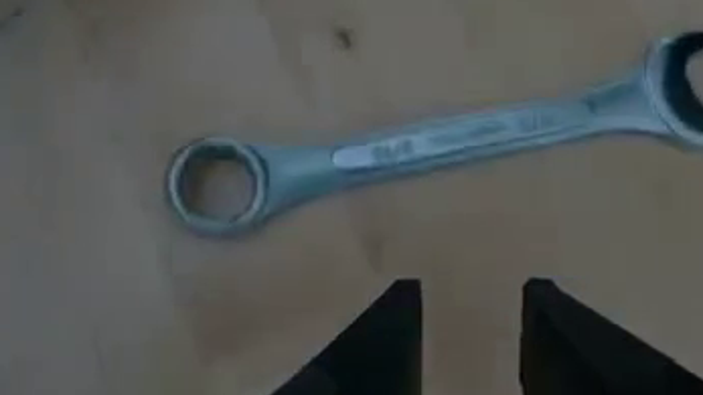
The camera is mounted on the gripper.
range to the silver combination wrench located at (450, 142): 15.3 centimeters
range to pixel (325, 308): 14.9 centimeters
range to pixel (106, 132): 15.2 centimeters
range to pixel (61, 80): 15.4 centimeters
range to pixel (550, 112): 15.5 centimeters
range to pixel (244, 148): 15.2 centimeters
